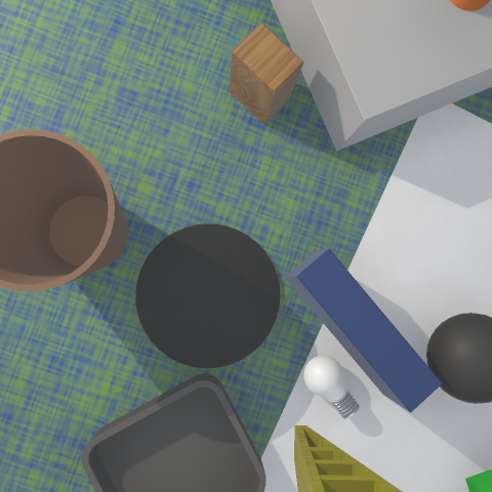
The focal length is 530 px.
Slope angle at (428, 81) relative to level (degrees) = 0
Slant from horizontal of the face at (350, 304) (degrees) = 0
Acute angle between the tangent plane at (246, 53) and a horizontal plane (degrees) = 1
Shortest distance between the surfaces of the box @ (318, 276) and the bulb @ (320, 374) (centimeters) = 1.0
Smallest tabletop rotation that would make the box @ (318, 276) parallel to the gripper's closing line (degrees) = 49
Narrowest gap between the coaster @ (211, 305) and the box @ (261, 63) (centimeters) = 7.5
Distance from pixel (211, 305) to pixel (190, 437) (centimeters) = 8.6
